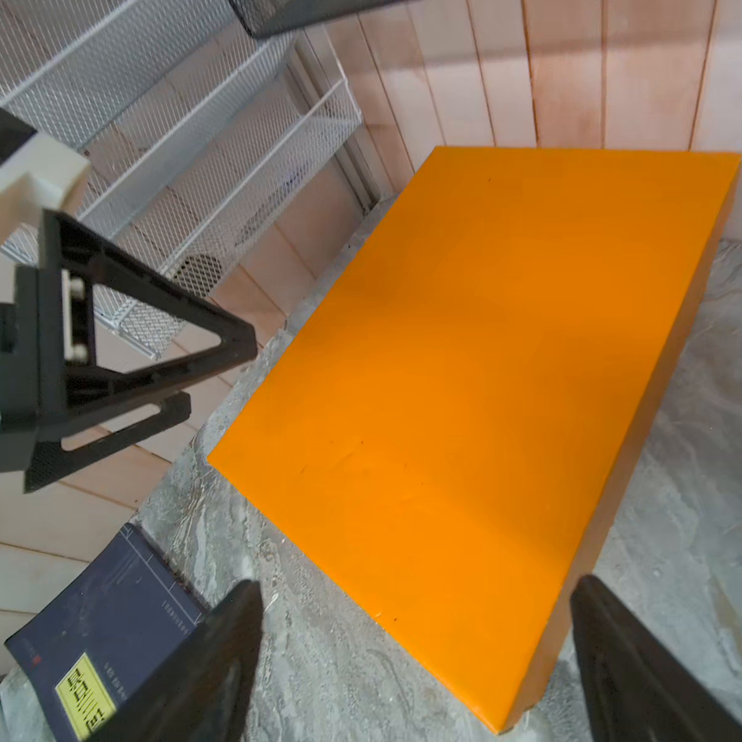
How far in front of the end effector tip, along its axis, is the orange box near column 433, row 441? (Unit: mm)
approximately 139 mm
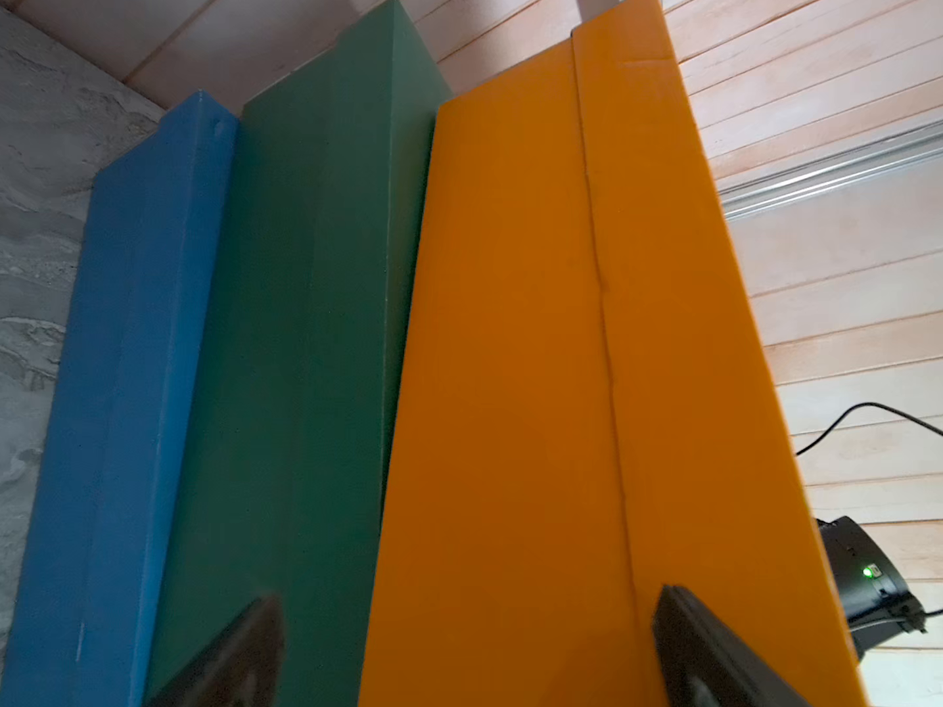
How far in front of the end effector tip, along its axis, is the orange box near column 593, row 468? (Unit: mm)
approximately 32 mm
